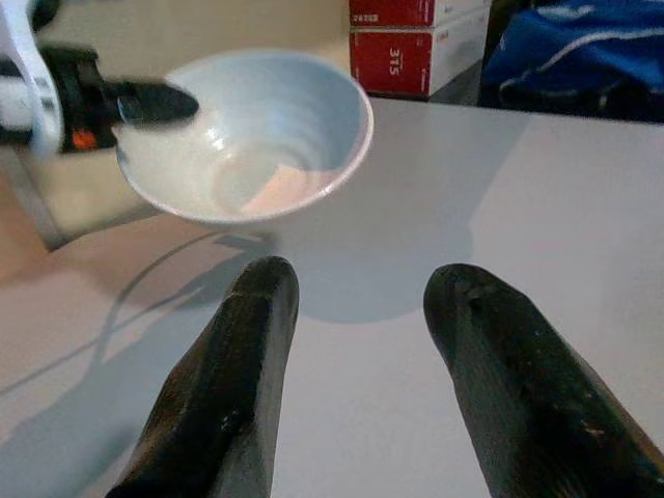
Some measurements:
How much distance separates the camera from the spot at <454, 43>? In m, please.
~0.753 meters.

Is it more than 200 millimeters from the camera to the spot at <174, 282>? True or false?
True.

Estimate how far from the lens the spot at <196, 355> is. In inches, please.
~2.5 inches.

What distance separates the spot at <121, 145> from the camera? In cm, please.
~26.7 centimeters.

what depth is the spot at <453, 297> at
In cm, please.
~8.4 centimeters.

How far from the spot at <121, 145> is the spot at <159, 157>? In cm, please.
~2.8 centimeters.

